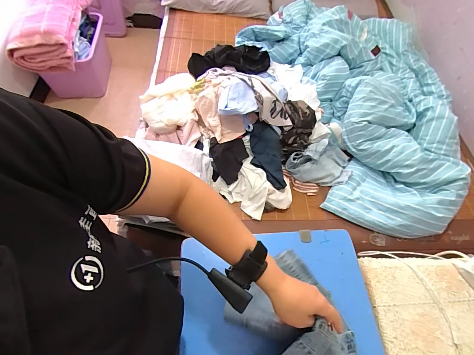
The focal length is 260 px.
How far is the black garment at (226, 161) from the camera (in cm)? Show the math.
Endpoints: (229, 141), (229, 185)
Actual size: about 17.6 cm
Size in the image = 185 - 141 = 44 px
Distance from the camera = focal length * actual size / size in the image = 260 * 17.6 / 44 = 104.0 cm
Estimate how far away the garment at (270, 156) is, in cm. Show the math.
Endpoints: (266, 123), (274, 188)
Actual size: about 25.9 cm
Size in the image = sqrt((274 - 266)^2 + (188 - 123)^2) = 65 px
Distance from the camera = focal length * actual size / size in the image = 260 * 25.9 / 65 = 103.6 cm
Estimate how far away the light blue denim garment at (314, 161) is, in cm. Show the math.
Endpoints: (286, 162), (349, 162)
Actual size: about 26.2 cm
Size in the image = 349 - 286 = 63 px
Distance from the camera = focal length * actual size / size in the image = 260 * 26.2 / 63 = 108.1 cm
